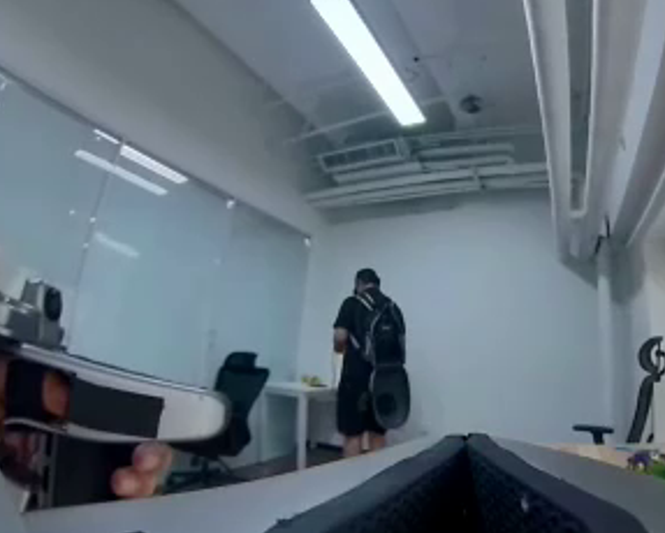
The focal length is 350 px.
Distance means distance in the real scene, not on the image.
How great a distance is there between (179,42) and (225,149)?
0.989 meters

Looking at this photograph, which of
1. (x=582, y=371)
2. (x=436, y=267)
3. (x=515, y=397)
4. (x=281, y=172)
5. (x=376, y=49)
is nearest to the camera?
(x=376, y=49)

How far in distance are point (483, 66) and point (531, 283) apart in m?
1.970

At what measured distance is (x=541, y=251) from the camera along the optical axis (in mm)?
2839

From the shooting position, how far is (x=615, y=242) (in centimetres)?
214.1

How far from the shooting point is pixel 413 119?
101.12 inches

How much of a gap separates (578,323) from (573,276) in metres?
0.437

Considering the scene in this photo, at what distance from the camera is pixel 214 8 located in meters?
2.583

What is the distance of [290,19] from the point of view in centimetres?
253.8

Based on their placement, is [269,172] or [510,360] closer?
[510,360]

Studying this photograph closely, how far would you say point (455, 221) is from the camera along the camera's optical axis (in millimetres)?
3440

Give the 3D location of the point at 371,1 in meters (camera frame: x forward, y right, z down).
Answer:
(2.207, 0.146, -1.888)

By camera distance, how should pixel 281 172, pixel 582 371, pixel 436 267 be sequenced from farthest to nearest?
pixel 281 172 > pixel 436 267 > pixel 582 371

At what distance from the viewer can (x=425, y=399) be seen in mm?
3137

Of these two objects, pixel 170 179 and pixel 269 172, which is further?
pixel 269 172

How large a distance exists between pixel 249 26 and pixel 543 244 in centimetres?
321.4

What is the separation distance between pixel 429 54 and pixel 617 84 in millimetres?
1957

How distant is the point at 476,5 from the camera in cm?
193.1

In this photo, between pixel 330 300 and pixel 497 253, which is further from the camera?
pixel 330 300

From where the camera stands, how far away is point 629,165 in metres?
1.270

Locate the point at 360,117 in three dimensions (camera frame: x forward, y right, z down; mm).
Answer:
(3090, 194, -1345)

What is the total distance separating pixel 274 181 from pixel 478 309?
2.432 metres

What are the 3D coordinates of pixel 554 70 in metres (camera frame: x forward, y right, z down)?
(0.904, 0.681, -0.670)
